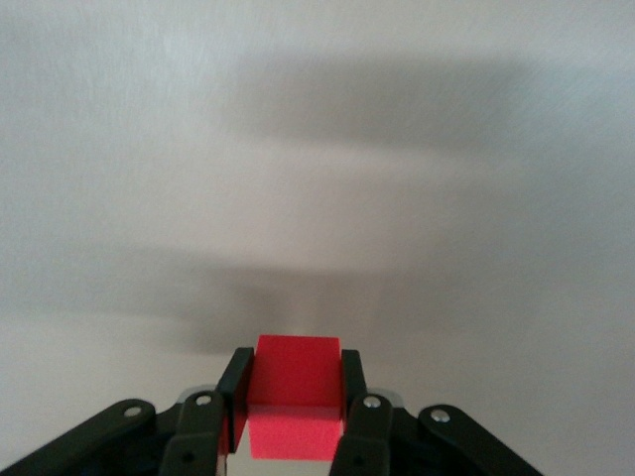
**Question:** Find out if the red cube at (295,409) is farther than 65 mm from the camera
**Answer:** Yes.

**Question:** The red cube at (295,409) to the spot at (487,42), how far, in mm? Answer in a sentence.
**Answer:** As the crow flies, the red cube at (295,409) to the spot at (487,42) is 160 mm.

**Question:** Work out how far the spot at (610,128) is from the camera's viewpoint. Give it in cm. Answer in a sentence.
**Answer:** The spot at (610,128) is at a depth of 16.8 cm.

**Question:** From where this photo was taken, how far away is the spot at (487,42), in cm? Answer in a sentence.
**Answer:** Along the camera's viewing axis, the spot at (487,42) is 15.5 cm out.

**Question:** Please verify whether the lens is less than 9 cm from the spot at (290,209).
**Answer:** No.

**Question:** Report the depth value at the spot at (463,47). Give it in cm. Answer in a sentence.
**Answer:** Looking through the camera, the spot at (463,47) is about 15.6 cm away.

